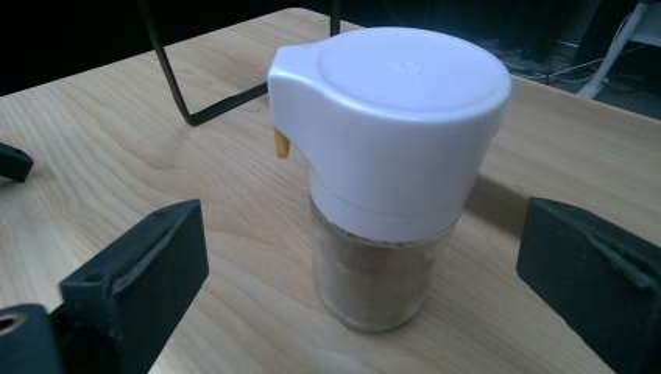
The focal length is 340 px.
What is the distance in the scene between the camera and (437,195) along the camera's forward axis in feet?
0.317

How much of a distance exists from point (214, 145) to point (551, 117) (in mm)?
272

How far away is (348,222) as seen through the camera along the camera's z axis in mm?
107

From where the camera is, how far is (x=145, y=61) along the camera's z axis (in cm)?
34.4

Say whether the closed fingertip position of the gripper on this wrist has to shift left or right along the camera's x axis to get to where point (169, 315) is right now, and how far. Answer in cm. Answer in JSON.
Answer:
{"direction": "left", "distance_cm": 4.2}

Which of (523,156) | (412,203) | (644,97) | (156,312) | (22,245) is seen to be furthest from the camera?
(644,97)

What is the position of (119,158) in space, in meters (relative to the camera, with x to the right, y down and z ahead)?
(-0.149, -0.021, 0.239)

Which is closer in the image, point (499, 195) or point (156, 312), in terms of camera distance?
point (156, 312)

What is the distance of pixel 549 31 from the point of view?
1773 millimetres

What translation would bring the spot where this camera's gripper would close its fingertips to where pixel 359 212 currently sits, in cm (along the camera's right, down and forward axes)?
(0.0, -0.1, -1.0)

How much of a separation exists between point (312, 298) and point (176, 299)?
0.105 m

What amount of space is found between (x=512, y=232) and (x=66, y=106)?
1.160 feet

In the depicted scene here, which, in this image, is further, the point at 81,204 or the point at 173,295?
the point at 81,204

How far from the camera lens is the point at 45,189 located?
8.53 inches

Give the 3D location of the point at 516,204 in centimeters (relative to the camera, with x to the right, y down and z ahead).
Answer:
(11.8, 1.0, 21.2)

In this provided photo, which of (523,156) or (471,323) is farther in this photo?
(523,156)

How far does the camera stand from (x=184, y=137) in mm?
260

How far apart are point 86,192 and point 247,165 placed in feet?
0.335

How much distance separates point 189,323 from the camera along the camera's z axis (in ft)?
0.518

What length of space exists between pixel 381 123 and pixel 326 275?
80mm

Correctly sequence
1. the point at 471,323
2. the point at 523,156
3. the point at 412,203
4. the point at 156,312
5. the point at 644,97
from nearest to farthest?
1. the point at 156,312
2. the point at 412,203
3. the point at 471,323
4. the point at 523,156
5. the point at 644,97

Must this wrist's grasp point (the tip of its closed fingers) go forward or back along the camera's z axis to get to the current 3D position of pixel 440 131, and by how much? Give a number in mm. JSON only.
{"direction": "back", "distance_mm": 31}

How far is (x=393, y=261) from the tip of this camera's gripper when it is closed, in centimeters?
2.2

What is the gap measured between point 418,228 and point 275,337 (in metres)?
0.090

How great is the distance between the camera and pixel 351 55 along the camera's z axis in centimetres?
9.9

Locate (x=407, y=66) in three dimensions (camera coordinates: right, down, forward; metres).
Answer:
(0.022, -0.035, 0.096)

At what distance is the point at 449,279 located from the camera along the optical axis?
17.5 cm
